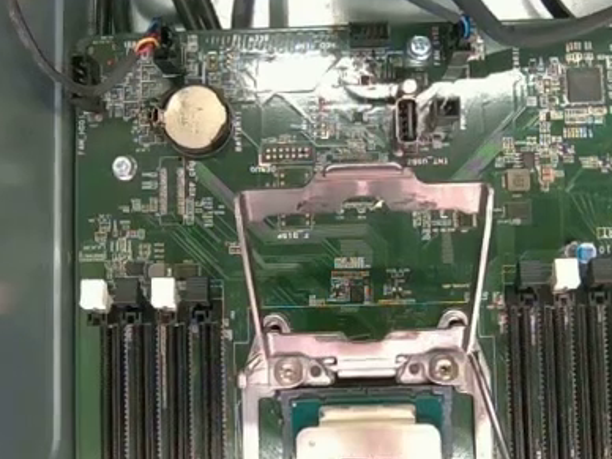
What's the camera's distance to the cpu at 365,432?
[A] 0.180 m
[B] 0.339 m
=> A
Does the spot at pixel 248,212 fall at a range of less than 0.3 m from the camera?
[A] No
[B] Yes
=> B
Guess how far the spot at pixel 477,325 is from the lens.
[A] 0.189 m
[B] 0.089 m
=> A
